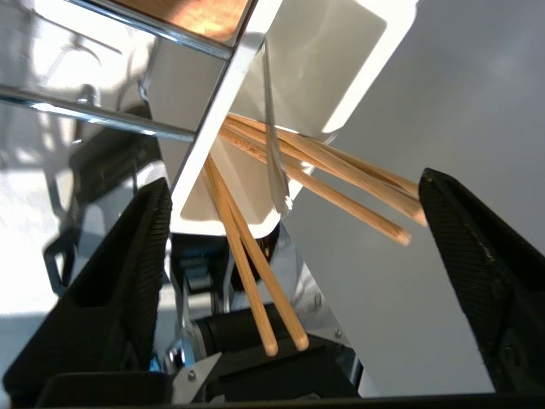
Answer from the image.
Query: What distance separates pixel (x=313, y=74) from the camera?
(1) 5.3 cm
(2) 10.5 cm
(3) 20.8 cm
Result: 3
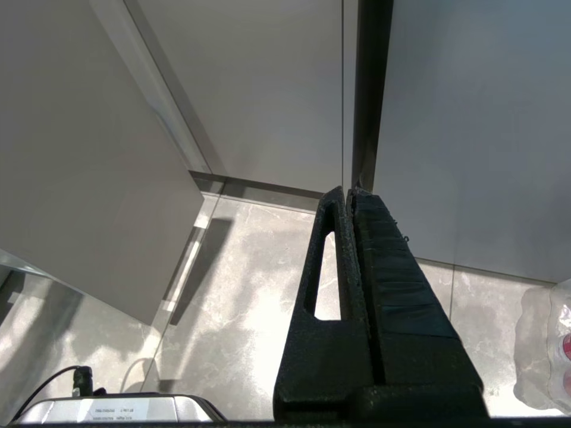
Query: What distance separates pixel (x=101, y=44) from the camera?
(1) 98.1 cm
(2) 55.0 cm
Result: 2
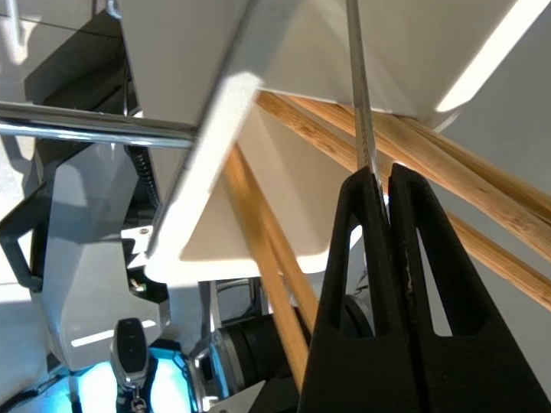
Query: What distance separates pixel (x=24, y=404) from the camera?
(1) 80.8 cm
(2) 23.2 cm
(3) 43.3 cm
(4) 150.7 cm
Result: 4
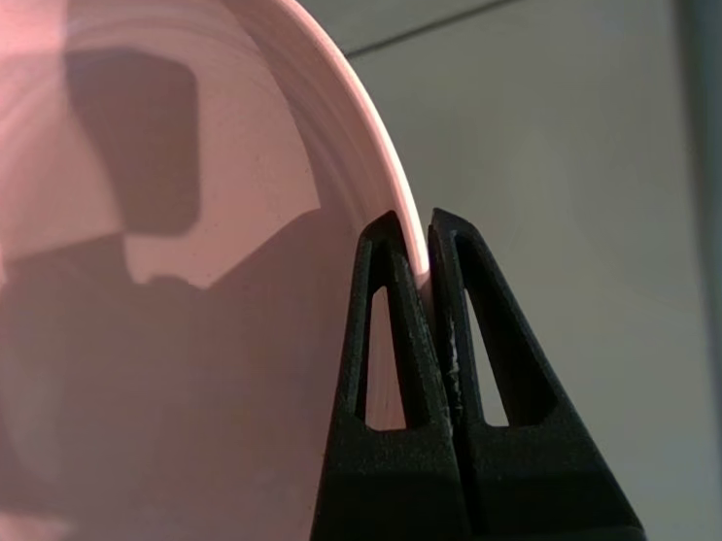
Query: What distance separates pixel (x=634, y=159) from the camera?
(1) 45.7 cm
(2) 29.5 cm
(3) 109.7 cm
(4) 70.8 cm
Result: 2
